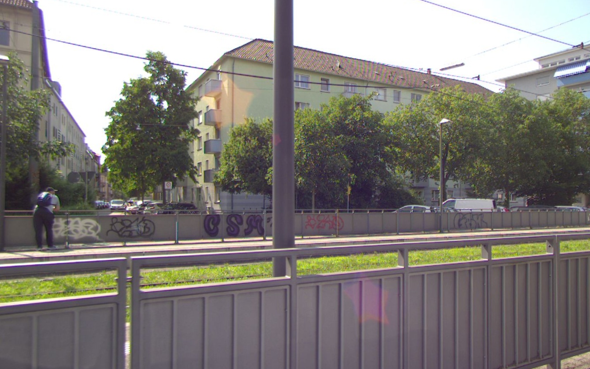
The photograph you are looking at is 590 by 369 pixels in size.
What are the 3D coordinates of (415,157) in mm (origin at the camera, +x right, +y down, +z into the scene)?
(9348, -2011, 33336)

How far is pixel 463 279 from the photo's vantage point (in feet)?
26.1

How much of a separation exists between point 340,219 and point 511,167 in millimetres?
27263

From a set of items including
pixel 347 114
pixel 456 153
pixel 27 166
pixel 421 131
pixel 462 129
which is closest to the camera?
pixel 27 166

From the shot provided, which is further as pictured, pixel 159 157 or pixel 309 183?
pixel 159 157

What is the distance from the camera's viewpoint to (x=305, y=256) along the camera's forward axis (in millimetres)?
11137

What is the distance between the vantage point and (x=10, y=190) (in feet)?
73.9

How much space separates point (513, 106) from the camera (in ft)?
130

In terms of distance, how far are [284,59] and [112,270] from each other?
8.55 metres

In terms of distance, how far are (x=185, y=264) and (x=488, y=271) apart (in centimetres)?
676

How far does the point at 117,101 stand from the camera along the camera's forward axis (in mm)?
39696

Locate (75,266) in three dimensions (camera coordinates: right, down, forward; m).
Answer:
(-4.76, 1.71, 9.67)

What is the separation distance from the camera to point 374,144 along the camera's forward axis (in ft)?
95.8

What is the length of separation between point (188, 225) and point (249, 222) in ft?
6.44

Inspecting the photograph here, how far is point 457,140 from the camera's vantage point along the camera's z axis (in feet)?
114

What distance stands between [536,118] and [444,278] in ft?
116

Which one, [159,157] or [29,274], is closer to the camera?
[29,274]

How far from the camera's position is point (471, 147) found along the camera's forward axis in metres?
32.6

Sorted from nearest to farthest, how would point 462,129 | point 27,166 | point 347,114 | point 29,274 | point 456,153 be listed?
point 29,274
point 27,166
point 347,114
point 462,129
point 456,153

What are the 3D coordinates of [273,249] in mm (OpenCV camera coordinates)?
(-587, 1691, 11904)

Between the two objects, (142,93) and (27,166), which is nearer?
(27,166)

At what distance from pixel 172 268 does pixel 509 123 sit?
119 ft

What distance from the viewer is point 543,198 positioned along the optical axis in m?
41.8
